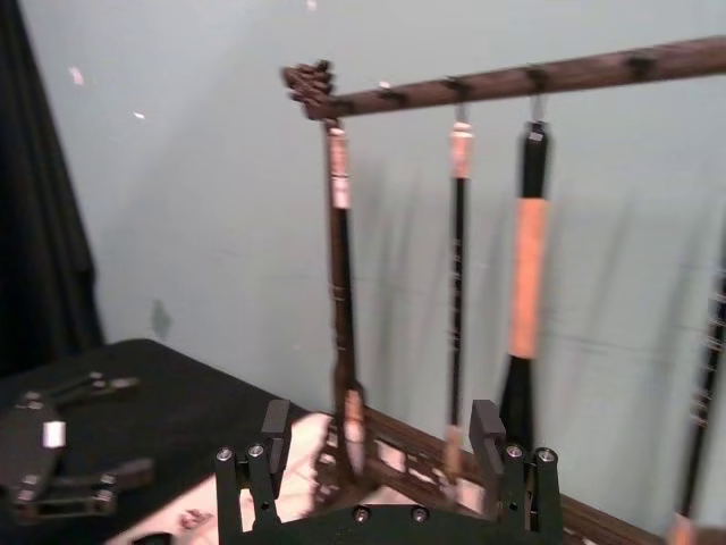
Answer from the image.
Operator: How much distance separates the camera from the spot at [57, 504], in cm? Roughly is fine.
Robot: 28 cm.
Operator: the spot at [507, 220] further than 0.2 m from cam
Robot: Yes.
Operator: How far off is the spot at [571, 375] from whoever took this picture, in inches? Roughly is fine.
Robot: 14 in.
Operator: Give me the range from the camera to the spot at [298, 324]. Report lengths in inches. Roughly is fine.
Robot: 22 in.
